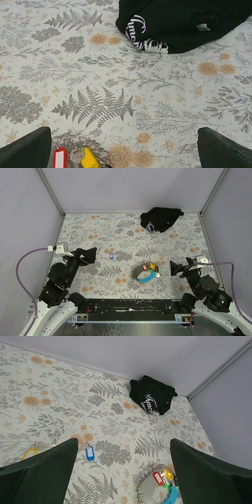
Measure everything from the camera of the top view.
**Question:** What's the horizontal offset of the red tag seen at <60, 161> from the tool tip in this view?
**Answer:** Something like 10.4 centimeters left.

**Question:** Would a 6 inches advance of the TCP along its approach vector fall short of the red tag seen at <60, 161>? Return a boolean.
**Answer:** False

